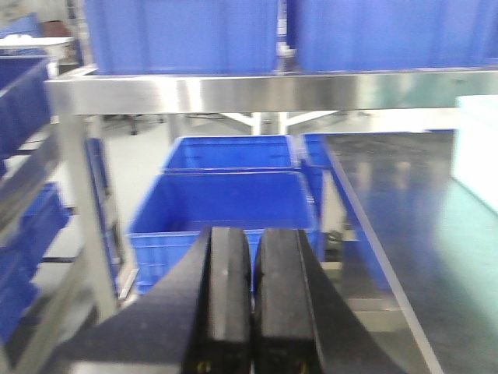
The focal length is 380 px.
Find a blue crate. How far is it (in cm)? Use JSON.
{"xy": [138, 37], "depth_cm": 63.9}
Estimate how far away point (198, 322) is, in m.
0.07
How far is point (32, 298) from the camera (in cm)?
113.8
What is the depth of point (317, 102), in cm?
62.5
